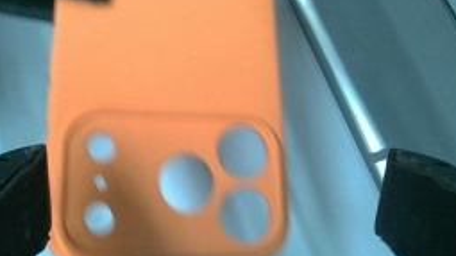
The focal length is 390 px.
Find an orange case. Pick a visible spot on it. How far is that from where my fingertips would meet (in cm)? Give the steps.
Where the fingertips would meet: at (205, 164), depth ≈ 11.2 cm
Orange case: at (165, 79), depth ≈ 12.1 cm
Forward = object depth − fingertip depth = 12.1 − 11.2 = 0.9 cm
Right of the fingertips ≈ -1.2 cm
Down from the fingertips ≈ -2.5 cm
Straight-line distance = √(forward² + right² + down²) = √(0.9² + (-1.2)² + (-2.5)²) = 2.9 cm
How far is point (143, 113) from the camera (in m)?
0.117
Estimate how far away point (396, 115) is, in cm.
18.5
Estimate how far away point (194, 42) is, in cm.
12.4
